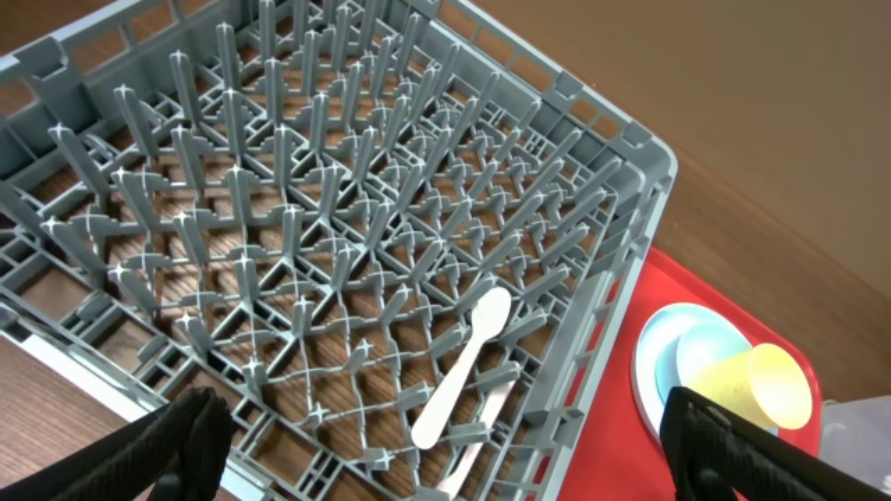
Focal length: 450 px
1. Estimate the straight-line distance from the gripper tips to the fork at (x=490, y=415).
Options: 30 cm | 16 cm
30 cm
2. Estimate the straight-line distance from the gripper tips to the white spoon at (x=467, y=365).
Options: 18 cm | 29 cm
29 cm
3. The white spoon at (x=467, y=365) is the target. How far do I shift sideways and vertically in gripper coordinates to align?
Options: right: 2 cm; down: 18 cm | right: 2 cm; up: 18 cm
right: 2 cm; down: 18 cm
